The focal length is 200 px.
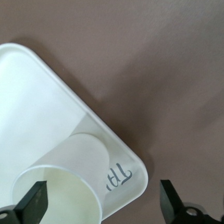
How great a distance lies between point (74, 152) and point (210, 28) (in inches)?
6.41

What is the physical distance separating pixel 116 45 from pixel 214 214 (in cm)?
22.7

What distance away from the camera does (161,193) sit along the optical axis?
14.5 centimetres

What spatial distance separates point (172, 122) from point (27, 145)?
0.564 feet

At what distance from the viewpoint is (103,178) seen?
0.169 m

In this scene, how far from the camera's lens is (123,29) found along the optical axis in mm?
191

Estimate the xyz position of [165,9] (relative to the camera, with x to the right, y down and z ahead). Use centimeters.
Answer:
(4.8, -9.3, 18.0)

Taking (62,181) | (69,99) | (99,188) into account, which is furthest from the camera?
(69,99)

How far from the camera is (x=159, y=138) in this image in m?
0.219

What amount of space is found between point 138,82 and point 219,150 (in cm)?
11.4

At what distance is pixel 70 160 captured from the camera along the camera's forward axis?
0.519ft

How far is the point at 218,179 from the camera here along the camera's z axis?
0.222 meters

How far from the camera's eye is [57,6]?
19.5 cm

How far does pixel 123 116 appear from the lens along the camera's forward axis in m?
0.218

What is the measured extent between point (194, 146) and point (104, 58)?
133 mm

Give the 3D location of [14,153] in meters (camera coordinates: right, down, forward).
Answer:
(-0.122, 0.053, 0.255)

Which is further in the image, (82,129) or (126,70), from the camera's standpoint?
(82,129)

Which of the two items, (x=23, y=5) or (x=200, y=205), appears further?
(x=200, y=205)

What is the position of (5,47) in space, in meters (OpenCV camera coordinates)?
(-0.107, -0.064, 0.203)

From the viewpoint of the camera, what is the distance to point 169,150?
221mm

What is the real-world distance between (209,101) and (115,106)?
96 millimetres

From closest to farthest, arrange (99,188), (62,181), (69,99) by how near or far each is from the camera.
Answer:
(99,188), (62,181), (69,99)
